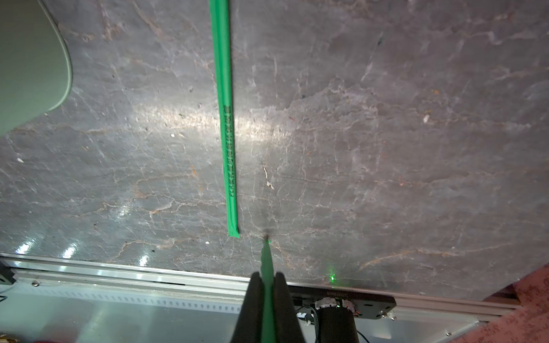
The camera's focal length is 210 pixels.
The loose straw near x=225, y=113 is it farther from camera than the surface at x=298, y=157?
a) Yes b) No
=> b
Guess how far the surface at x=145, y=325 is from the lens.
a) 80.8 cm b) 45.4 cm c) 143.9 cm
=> b
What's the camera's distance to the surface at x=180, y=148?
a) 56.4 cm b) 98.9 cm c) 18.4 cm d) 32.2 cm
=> c
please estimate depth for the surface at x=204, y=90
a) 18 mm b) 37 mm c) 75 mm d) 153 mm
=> d
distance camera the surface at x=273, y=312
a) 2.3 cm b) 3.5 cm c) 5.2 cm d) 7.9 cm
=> d
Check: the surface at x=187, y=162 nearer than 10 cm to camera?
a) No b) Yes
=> a
